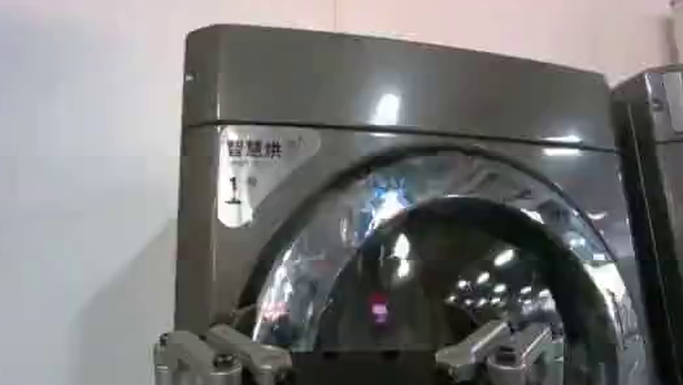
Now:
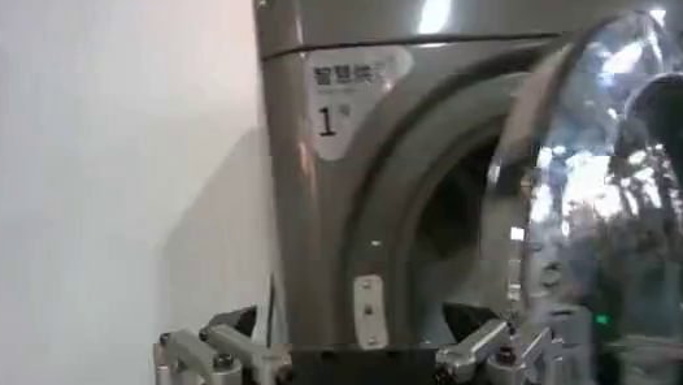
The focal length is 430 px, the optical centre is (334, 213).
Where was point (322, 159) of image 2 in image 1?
[224, 225]
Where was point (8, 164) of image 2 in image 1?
out of view
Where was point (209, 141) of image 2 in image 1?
[150, 202]
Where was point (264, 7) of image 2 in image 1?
[190, 82]
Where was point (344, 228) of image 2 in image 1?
[239, 295]
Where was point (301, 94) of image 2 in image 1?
[213, 163]
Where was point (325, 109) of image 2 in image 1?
[233, 179]
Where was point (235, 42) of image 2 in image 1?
hidden
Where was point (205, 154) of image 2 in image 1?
[144, 215]
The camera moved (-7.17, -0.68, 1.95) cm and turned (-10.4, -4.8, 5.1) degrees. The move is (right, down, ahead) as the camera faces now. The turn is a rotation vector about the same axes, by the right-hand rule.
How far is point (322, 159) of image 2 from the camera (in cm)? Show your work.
In image 1: (224, 225)
Lens distortion: small
Corrected for the turn = (224, 225) rotated by (10.4, 4.8, -5.1) degrees = (259, 155)
Disparity in x = 259 − 322 = -63 px
Pixels from centre = 259 − 334 = -75 px
Depth = (focal length × move right − pixels from centre × move ahead) ÷ disparity = (430 × (-7.17) − (-75) × 1.95) ÷ (-63) = (-3083.1 − (-146.25)) ÷ (-63) = -2936.85 ÷ (-63) = 46.6 cm
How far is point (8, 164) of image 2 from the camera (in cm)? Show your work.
In image 1: out of view, so can't triangulate
Estimated depth ≈ 103.4 cm
